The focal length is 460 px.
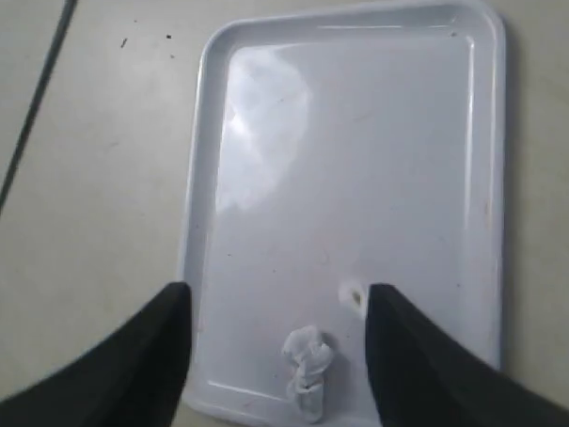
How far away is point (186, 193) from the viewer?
1.072ft

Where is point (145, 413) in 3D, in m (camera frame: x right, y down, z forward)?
(-0.025, 0.036, 0.085)

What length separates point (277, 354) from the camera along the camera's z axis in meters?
0.294

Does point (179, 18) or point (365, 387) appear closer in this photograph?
point (365, 387)

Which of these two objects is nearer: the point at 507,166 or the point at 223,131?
the point at 507,166

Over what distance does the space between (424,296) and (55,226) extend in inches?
11.33

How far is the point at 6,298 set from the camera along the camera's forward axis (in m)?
0.388

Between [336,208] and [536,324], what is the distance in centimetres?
12.3

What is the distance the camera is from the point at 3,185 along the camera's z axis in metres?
0.404

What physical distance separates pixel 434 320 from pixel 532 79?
5.68 inches

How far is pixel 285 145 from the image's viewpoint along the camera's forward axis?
30.7 centimetres

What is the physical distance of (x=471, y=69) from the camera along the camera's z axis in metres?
0.267

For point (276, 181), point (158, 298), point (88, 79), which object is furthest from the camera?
point (88, 79)

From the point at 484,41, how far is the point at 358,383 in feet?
0.684

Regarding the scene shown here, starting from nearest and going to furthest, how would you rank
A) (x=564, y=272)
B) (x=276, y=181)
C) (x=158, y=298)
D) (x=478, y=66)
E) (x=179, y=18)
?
(x=158, y=298), (x=564, y=272), (x=478, y=66), (x=276, y=181), (x=179, y=18)

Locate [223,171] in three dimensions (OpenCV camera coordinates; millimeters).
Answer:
(-43, -29, 323)

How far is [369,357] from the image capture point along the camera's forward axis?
0.387 feet

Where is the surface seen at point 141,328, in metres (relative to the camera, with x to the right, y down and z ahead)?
(-0.028, 0.022, 0.091)

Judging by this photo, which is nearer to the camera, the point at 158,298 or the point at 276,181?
the point at 158,298

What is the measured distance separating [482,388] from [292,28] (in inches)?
10.96

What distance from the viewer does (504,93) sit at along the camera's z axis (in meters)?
0.257

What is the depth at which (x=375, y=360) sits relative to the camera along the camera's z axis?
0.112 metres

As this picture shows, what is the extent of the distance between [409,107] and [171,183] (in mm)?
175
